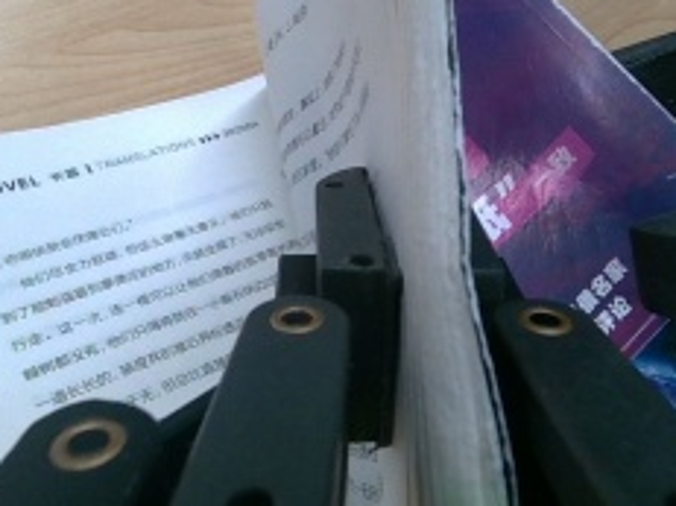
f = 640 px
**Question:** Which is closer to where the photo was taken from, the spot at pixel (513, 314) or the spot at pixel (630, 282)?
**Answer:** the spot at pixel (513, 314)

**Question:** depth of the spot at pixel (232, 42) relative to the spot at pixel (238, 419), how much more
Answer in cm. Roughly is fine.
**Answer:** ~15 cm

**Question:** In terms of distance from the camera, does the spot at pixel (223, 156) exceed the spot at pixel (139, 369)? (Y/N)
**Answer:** Y

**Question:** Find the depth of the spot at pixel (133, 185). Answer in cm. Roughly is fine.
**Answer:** ~17 cm

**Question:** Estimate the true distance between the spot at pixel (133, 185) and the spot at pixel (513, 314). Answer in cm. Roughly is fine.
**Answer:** ~12 cm

